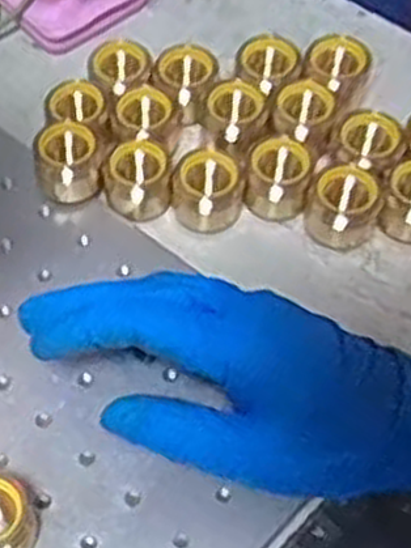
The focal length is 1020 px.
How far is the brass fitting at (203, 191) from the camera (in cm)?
46.5
